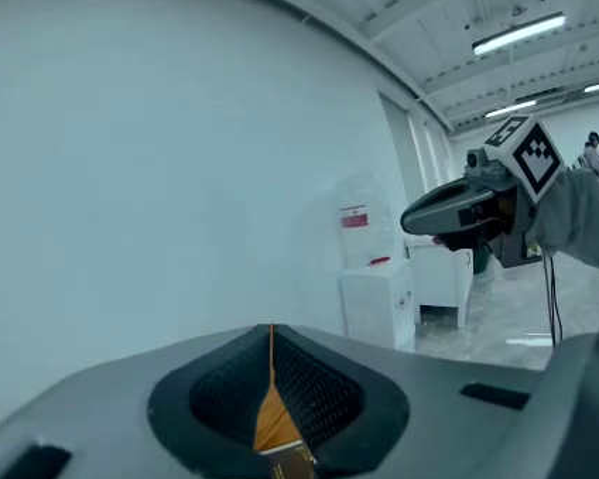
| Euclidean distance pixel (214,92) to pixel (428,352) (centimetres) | 216.4 |
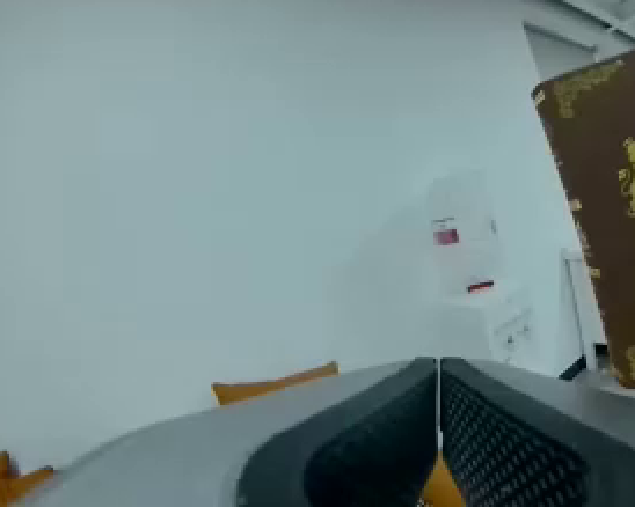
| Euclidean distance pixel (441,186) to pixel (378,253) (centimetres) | 35.9 |
